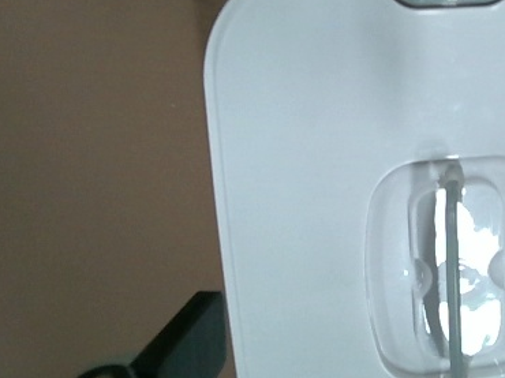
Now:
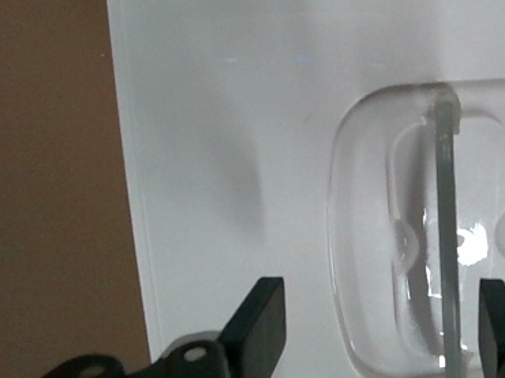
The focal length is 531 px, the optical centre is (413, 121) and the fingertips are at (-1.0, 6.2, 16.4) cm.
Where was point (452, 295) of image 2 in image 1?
[455, 314]
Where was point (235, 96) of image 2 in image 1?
[299, 171]
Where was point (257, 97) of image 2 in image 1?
[314, 172]
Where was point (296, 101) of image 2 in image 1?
[343, 175]
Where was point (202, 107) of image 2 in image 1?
[276, 180]
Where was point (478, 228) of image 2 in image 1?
[475, 265]
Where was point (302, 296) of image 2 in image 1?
[345, 314]
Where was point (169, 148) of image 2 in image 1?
[252, 210]
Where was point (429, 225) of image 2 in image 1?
[440, 263]
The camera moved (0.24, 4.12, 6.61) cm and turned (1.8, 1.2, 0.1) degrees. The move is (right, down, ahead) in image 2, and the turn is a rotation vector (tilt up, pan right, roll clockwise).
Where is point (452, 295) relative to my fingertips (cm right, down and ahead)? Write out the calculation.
Same point in image 1: (455, 314)
Lens distortion: small
With the camera's turn undone = (455, 314) rotated by (-1.8, -1.2, -0.1) degrees = (445, 333)
Disparity in y = 333 - 295 = 38 px
Pixels from centre = 333 - 121 = 212 px
Depth = (focal length · move down - pixels from centre · move ahead) / disparity = (531 · 4.12 - 212 · 6.61) / 38 = (2187.72 - 1401.32) / 38 = 786.4 / 38 = 20.7 cm
Right of the camera = (x - centre x) · depth / focal length = (452 - 413) · 20.7 / 531 = 1.5 cm
Down from the camera = (y - centre y) · depth / focal length = (295 - 121) · 20.7 / 531 = 6.8 cm
Offset = (right, down, depth) - fingertips = (1.5, 6.8, 20.7) - (-1.0, 6.2, 16.4) = (2.5, 0.6, 4.3) cm
Is that point where the fingertips would close? no
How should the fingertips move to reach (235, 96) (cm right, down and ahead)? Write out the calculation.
Same point in image 1: (299, 171)
Lens distortion: small
With the camera's turn undone = (299, 171) rotated by (-1.8, -1.2, -0.1) degrees = (287, 188)
Disparity in y = 188 - 96 = 92 px
Pixels from centre = 188 - 121 = 67 px
Depth = (focal length · move down - pixels from centre · move ahead) / disparity = (531 · 4.12 - 67 · 6.61) / 92 = (2187.72 - 442.87) / 92 = 1744.85 / 92 = 19.0 cm
Right of the camera = (x - centre x) · depth / focal length = (235 - 413) · 19.0 / 531 = -6.4 cm
Down from the camera = (y - centre y) · depth / focal length = (96 - 121) · 19.0 / 531 = -0.9 cm
Offset = (right, down, depth) - fingertips = (-6.4, -0.9, 19.0) - (-1.0, 6.2, 16.4) = (-5.4, -7.1, 2.6) cm
Is that point where the fingertips would close? no
